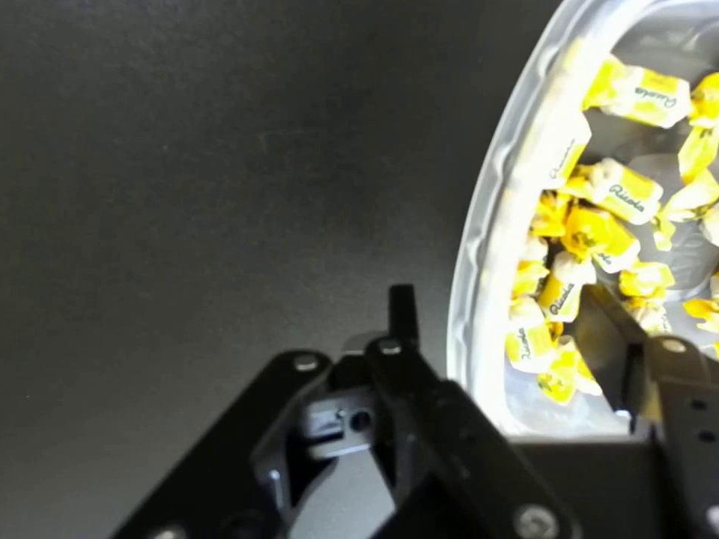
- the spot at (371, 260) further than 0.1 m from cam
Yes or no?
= yes
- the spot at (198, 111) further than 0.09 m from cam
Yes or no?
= yes
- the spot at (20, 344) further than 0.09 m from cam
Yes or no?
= yes
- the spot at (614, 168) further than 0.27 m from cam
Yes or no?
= no
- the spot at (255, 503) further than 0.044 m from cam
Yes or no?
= yes
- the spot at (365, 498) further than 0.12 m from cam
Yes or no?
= yes
